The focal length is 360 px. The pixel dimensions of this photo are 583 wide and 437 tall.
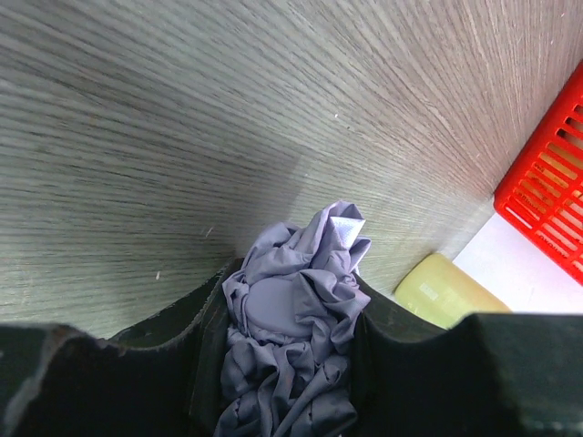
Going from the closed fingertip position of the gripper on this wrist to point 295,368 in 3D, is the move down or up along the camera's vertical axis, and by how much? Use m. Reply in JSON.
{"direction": "down", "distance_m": 0.020}

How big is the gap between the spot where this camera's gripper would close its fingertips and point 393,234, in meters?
0.156

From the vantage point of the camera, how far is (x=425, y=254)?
0.427 m

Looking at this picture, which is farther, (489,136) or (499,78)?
(489,136)

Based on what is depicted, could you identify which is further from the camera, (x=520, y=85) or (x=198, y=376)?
(x=520, y=85)

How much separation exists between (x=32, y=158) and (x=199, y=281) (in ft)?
0.265

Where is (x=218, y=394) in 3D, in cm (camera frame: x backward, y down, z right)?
(-8.8, 4.3, -1.8)

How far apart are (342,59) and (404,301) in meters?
0.365

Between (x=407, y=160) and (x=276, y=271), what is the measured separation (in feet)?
0.432

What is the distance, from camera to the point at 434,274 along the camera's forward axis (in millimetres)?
415

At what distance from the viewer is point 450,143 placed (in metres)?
0.234

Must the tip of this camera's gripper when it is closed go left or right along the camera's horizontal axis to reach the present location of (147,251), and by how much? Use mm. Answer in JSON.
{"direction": "left", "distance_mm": 42}

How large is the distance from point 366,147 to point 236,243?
7.3cm

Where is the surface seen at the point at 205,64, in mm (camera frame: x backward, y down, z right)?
(-85, -37, -21)

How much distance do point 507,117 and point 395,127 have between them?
0.176m

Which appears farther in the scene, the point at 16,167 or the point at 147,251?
the point at 147,251

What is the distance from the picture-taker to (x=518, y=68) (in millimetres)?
230

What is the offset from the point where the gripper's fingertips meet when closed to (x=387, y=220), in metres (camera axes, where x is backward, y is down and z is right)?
(-0.101, -0.018, 0.070)

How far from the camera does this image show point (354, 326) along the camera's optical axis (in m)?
0.076

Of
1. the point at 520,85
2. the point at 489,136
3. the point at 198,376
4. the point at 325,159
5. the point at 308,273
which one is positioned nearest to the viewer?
the point at 198,376

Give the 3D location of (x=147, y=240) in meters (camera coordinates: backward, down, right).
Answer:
(-0.109, 0.006, -0.045)

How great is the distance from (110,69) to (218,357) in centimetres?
6.9

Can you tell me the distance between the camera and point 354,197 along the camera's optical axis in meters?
0.188

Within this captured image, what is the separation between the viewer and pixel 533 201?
0.426 metres

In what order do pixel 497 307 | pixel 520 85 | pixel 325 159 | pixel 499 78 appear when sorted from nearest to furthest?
pixel 325 159
pixel 499 78
pixel 520 85
pixel 497 307

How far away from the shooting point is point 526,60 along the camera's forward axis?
0.230 meters

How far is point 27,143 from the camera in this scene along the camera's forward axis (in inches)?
2.78
